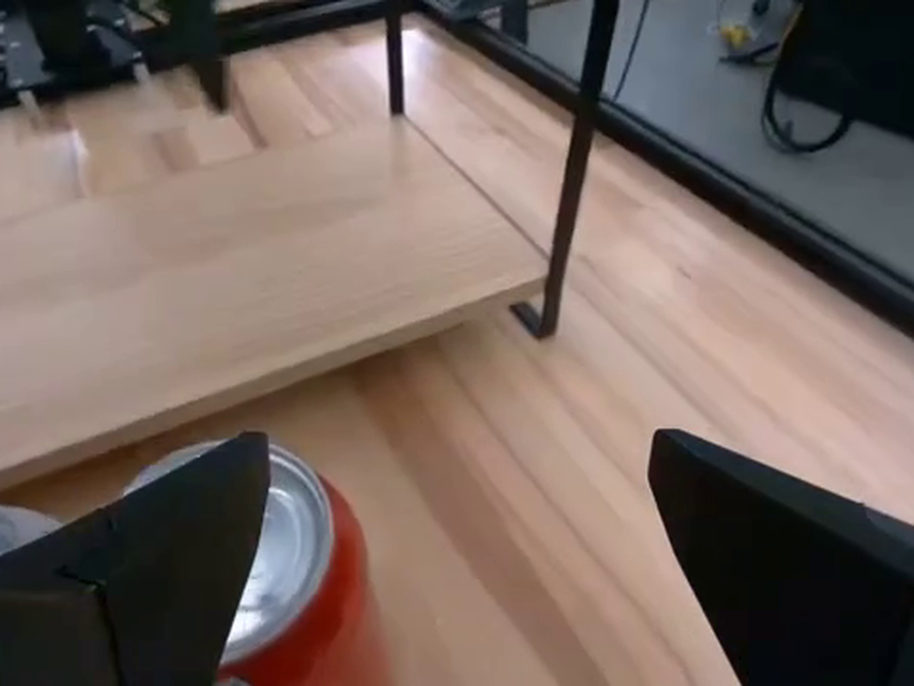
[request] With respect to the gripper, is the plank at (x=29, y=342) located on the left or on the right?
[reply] left
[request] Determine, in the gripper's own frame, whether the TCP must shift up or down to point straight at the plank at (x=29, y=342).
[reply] down
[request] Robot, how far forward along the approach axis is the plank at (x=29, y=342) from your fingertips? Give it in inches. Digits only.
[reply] 7.5
